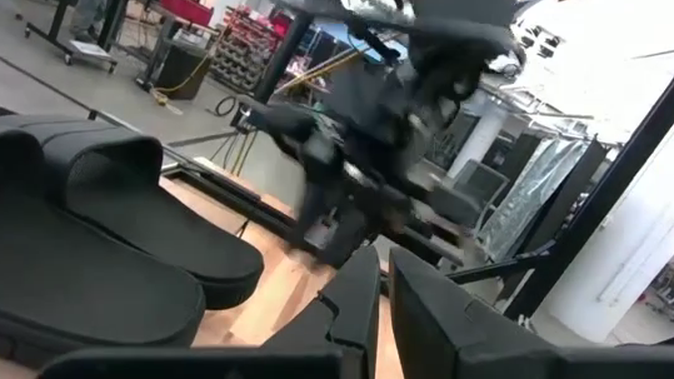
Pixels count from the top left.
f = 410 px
Prompt: Which is at less depth: pixel (599, 243) or pixel (360, 287)?
Response: pixel (360, 287)

Prompt: I want the one farther from the camera, pixel (338, 279) or pixel (347, 339).
Response: pixel (338, 279)

Prompt: what depth is pixel (628, 264) at
I need it in meters.
Response: 3.22 m

Prompt: Need depth of pixel (608, 320) from the camera. I need it in meters.
Response: 3.26 m

Prompt: What's the 3D distance pixel (338, 279) to pixel (608, 320) in meters?
Response: 4.03 m

Prompt: Tell me the distance between pixel (347, 339) and pixel (360, 287). I need it in meters.
Response: 0.02 m

Prompt: what is distance of pixel (499, 249) to the camera
I need it in meters.
Response: 3.86 m

